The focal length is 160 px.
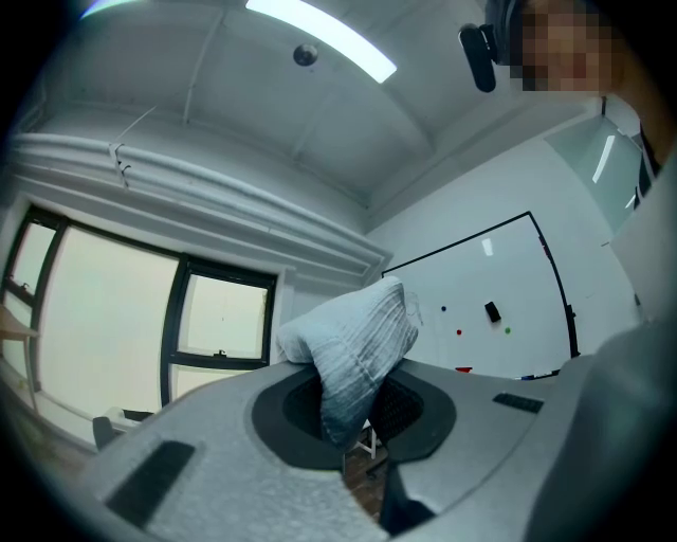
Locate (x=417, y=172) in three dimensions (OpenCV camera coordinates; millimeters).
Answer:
(961, -1278, 1780)

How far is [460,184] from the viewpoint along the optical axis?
1202 mm

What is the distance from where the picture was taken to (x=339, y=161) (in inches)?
76.32

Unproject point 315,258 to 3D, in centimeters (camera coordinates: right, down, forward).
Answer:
(-29.8, -12.5, 172.2)

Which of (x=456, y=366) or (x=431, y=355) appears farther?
(x=431, y=355)

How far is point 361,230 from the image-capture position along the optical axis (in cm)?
221.6

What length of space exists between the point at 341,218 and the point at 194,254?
65.67 inches

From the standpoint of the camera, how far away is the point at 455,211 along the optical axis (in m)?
1.232

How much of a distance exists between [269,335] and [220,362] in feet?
1.656

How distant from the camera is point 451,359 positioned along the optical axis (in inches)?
31.87

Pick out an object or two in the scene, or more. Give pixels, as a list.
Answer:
- clothing (349, 333)

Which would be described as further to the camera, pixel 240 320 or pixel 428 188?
pixel 428 188

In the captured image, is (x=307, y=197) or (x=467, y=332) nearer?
(x=467, y=332)

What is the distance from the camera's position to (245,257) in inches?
49.42

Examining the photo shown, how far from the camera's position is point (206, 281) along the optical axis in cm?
121.3

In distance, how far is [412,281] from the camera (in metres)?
1.172

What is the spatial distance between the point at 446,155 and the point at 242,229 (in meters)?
2.330

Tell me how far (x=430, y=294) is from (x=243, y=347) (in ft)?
5.317
